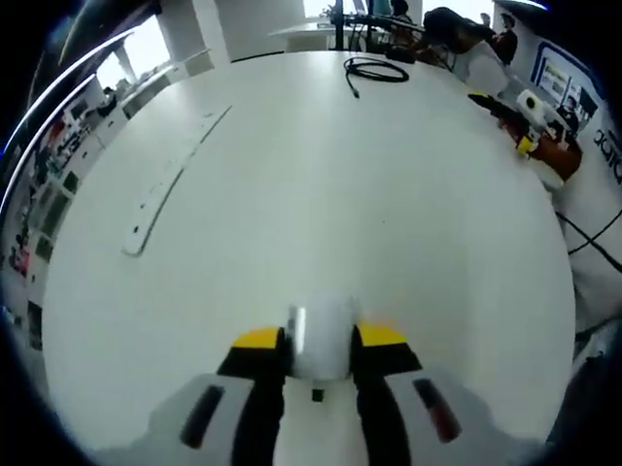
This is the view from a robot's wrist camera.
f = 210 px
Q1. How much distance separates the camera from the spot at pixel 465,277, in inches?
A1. 5.4

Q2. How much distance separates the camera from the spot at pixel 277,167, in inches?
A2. 8.1

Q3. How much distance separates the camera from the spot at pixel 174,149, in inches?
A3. 10.2

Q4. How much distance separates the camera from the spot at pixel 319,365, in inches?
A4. 3.4

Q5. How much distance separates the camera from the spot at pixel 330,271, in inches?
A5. 5.9

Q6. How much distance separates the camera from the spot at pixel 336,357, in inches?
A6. 3.5

